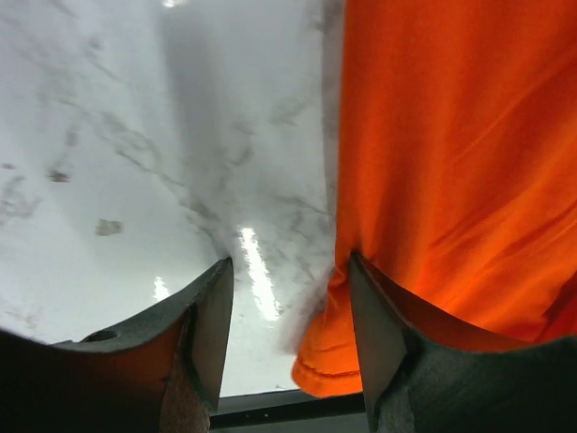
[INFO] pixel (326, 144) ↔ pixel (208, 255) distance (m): 0.065
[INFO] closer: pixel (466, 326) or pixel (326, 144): pixel (466, 326)
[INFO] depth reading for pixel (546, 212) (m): 0.135
